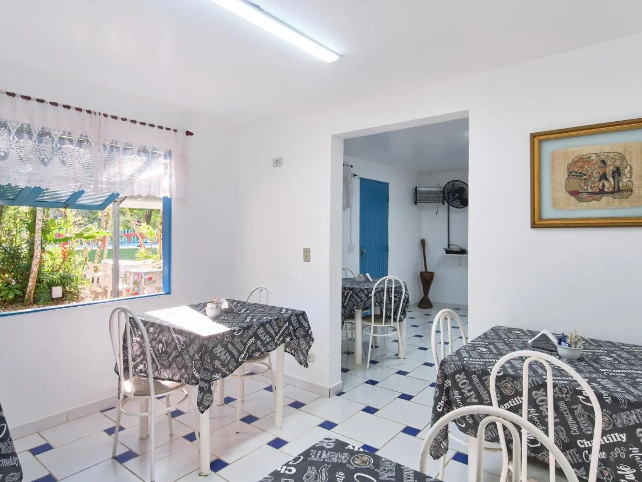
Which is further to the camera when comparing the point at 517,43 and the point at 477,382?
the point at 517,43

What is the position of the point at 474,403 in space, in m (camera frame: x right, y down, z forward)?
(0.62, 0.66, 1.58)

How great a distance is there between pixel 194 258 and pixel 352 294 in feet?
5.07

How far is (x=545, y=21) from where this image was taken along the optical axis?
5.98ft

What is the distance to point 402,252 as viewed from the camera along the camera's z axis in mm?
6674

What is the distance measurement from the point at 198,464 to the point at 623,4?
3.13 metres

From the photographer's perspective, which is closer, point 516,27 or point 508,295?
point 516,27

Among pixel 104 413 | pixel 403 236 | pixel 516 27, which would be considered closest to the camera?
pixel 516 27

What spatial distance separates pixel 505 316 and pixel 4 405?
3187 mm

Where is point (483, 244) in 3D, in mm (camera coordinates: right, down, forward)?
(1022, 20, 2443)

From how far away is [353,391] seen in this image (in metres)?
3.31

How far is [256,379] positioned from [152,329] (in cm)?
150

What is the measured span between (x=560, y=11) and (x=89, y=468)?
335cm

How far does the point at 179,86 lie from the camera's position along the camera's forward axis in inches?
109

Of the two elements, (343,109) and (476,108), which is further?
(343,109)

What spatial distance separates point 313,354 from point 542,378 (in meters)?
2.16

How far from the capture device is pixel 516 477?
3.64ft

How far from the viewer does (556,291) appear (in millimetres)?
2169

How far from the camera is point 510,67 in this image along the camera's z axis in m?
2.34

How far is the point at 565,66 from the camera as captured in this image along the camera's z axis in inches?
84.5

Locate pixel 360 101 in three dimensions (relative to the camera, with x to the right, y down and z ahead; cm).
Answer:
(30, -108, 302)

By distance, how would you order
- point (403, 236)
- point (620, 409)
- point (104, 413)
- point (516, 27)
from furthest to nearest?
point (403, 236)
point (104, 413)
point (516, 27)
point (620, 409)

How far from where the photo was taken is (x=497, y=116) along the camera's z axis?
2383mm
